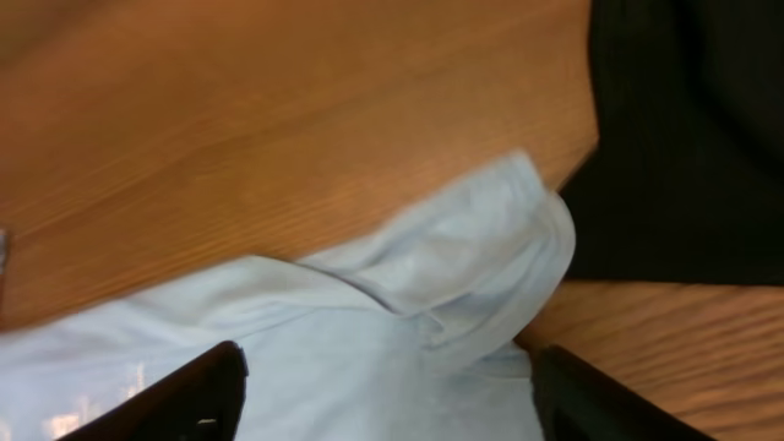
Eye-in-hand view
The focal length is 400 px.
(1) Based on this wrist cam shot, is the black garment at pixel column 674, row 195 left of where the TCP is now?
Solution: No
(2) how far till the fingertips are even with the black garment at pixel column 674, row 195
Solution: 10.7 cm
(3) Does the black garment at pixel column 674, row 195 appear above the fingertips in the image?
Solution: Yes
